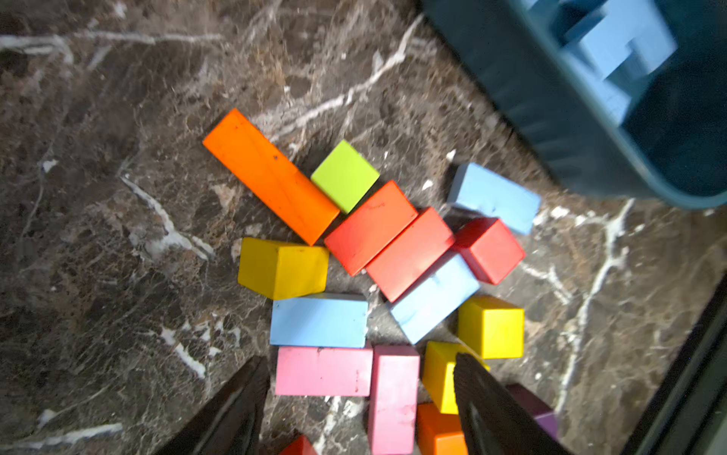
[request] Check the length of the blue block at (318,320).
A. 1.8 cm
B. 1.0 cm
C. 3.3 cm
D. 5.9 cm
[reply] D. 5.9 cm
